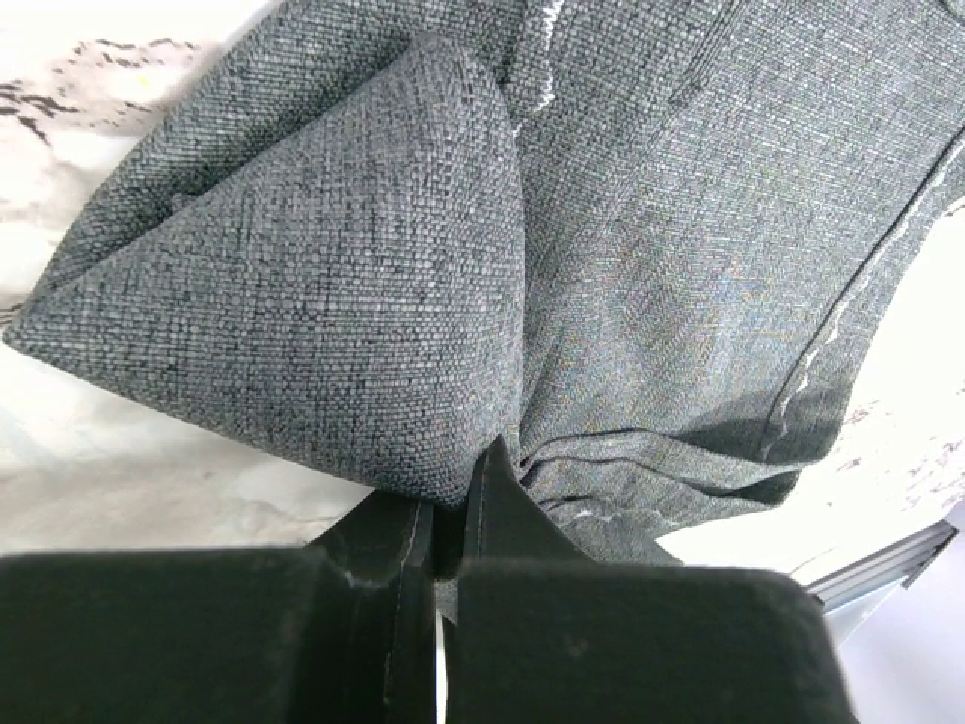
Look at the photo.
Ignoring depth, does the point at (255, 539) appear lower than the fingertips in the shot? Yes.
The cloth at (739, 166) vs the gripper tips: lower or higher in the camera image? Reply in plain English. In the camera image, the cloth at (739, 166) appears higher than the gripper tips.
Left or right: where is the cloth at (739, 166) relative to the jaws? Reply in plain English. Right!
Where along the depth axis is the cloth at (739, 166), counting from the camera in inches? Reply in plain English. It's roughly 6.1in from the lens.
